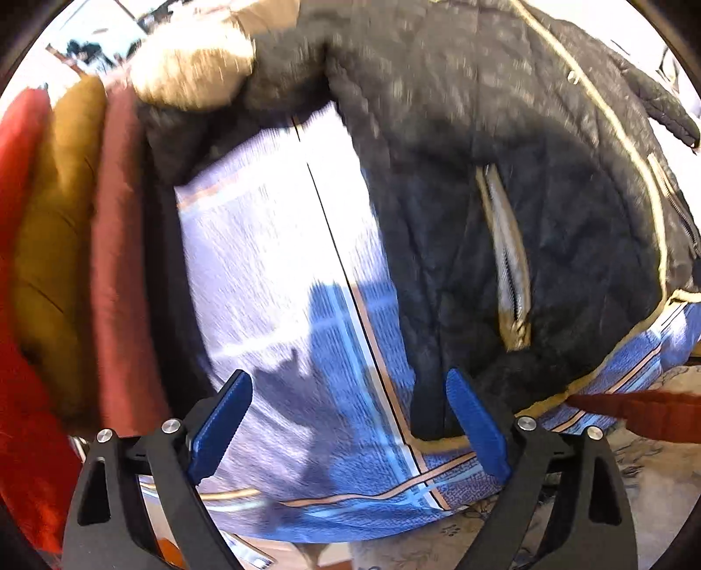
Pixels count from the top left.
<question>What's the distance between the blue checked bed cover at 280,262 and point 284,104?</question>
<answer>I get 133mm.</answer>
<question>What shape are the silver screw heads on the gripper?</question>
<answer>Small and round</answer>
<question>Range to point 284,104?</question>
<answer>Maybe 176mm.</answer>
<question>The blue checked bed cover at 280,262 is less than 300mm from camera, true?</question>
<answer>yes</answer>
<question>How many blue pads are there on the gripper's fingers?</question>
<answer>There are two blue pads on the gripper's fingers.</answer>
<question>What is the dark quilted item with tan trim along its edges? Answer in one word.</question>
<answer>Jacket</answer>
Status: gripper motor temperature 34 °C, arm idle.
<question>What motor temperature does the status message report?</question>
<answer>34 °C</answer>
